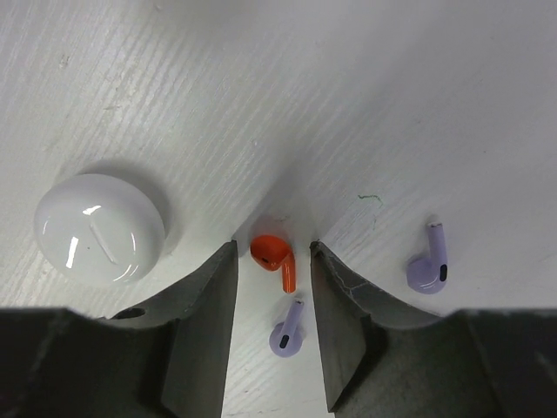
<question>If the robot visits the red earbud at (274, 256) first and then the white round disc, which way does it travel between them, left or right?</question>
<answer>left</answer>
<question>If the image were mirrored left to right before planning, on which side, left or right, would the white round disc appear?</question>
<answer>right</answer>
